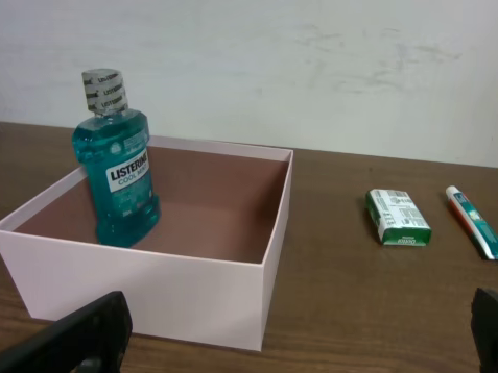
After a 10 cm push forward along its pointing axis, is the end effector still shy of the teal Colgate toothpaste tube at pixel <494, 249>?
yes
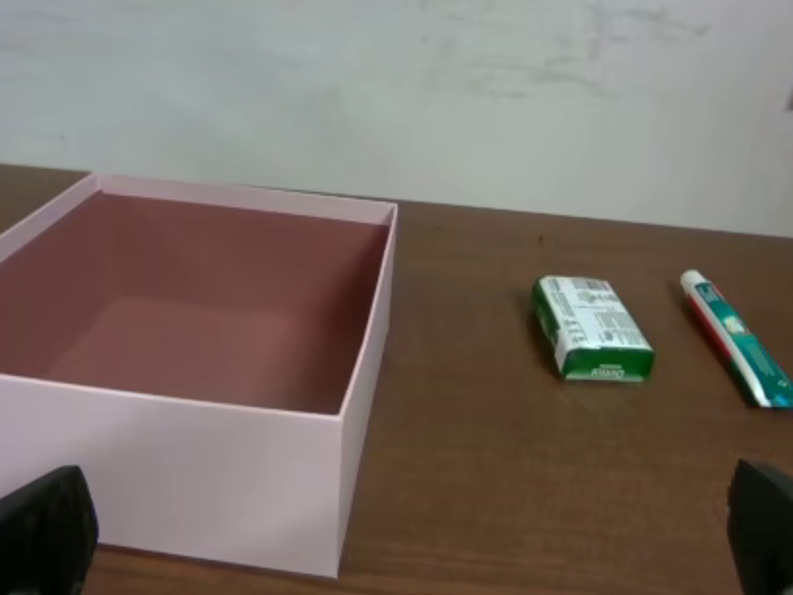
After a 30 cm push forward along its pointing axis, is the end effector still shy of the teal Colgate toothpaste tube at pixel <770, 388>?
no
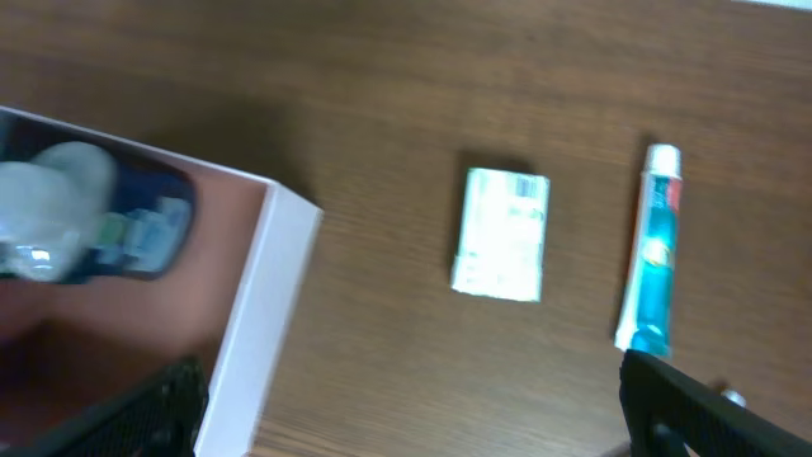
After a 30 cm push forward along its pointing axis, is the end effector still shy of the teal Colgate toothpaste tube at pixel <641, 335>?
no
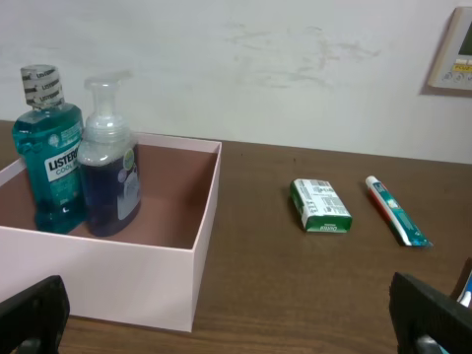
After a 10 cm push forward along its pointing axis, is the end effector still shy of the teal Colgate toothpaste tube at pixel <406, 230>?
yes
